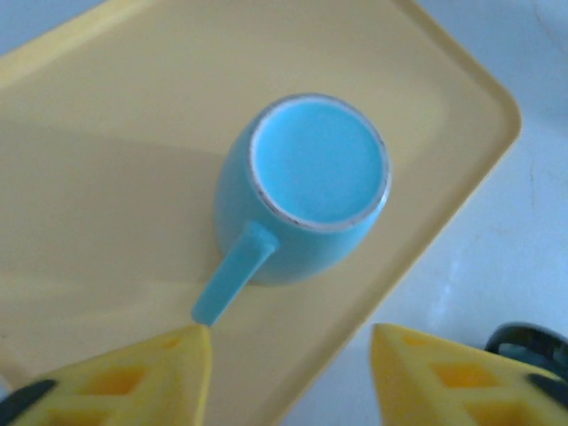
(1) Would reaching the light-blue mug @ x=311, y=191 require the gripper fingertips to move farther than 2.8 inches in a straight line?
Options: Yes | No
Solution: No
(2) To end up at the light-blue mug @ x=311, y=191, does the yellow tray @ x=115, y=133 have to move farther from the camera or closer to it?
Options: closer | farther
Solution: closer
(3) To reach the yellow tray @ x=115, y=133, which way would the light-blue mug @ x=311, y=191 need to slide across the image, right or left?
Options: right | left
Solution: left
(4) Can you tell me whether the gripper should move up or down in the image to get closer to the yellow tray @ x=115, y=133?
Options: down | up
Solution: up
